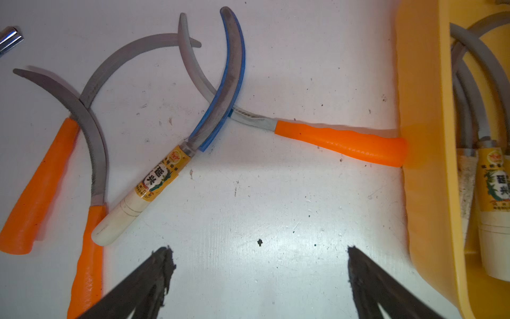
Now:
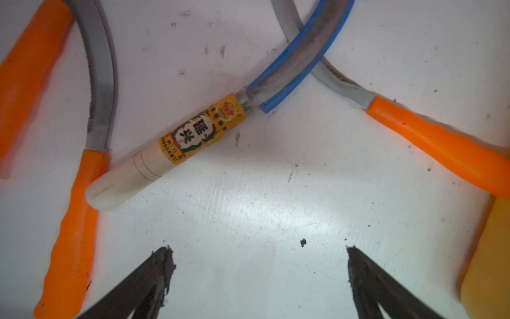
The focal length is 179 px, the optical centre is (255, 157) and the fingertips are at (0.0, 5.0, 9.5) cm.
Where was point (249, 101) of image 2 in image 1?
[188, 147]
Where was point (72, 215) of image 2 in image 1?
[85, 256]
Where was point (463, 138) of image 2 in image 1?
[350, 132]
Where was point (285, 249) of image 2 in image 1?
[246, 251]
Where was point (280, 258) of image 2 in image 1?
[244, 260]
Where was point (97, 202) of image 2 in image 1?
[99, 239]
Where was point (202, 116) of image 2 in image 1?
[159, 164]
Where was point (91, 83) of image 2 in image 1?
[92, 162]
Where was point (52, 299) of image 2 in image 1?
out of view
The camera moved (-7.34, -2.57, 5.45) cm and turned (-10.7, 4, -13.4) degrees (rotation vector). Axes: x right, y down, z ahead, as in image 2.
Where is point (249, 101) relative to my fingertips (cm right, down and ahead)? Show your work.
Same point in image 1: (188, 147)
Lens distortion: small
Without the rotation = (188, 147) rotated by (10.7, -4, 13.4) degrees = (179, 94)
Disparity in x = 179 - 249 = -70 px
Pixels from centre = 179 - 255 = -76 px
Depth = (focal length * move right - pixels from centre * move ahead) / disparity = (179 * (-7.34) - (-76) * 5.45) / (-70) = (-1313.86 - (-414.2)) / (-70) = -899.66 / (-70) = 12.9 cm
Right of the camera ≈ -0.4 cm
Down from the camera ≈ -3.7 cm
From the fingertips = (right, down, depth) - fingertips = (-0.4, -3.7, 12.9) - (0.0, 5.0, 9.5) = (-0.4, -8.7, 3.4) cm
Between the fingers? no
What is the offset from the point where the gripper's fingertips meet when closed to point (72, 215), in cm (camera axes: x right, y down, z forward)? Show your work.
Same point in image 1: (85, 256)
Lens distortion: small, but non-square pixels can throw off triangulation
Depth ≈ 14.1 cm
Right of the camera ≈ -14.5 cm
Down from the camera ≈ 4.3 cm
From the fingertips = (right, down, depth) - fingertips = (-14.5, 4.3, 14.1) - (0.0, 5.0, 9.5) = (-14.5, -0.7, 4.6) cm
Between the fingers? no
